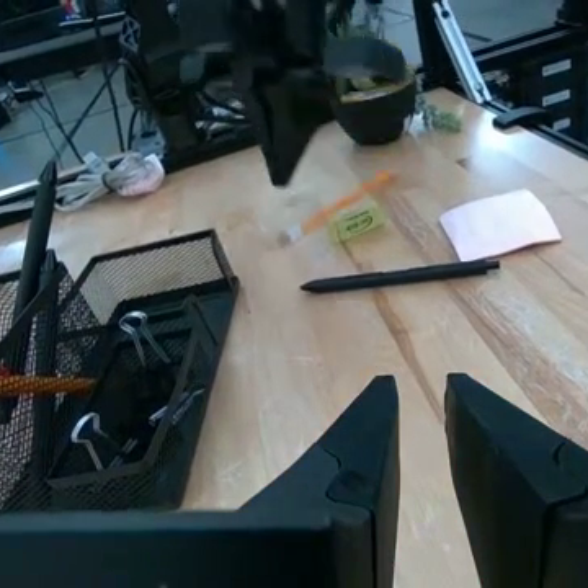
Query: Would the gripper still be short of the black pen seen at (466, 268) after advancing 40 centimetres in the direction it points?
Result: no
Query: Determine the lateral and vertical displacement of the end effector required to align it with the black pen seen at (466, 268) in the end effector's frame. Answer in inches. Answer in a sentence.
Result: The sideways and vertical offset from the gripper's axis to the black pen seen at (466, 268) is 2.3 inches right and 2.0 inches down.
